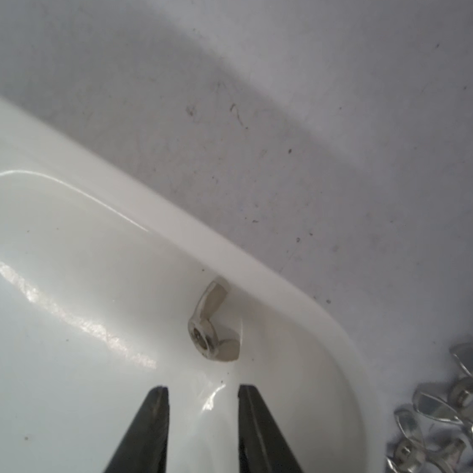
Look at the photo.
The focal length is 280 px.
To be level with the single silver wing nut, the gripper must still advance 3.2 cm.
To line the gripper up with the single silver wing nut, it needs to move 0.3 cm to the left.
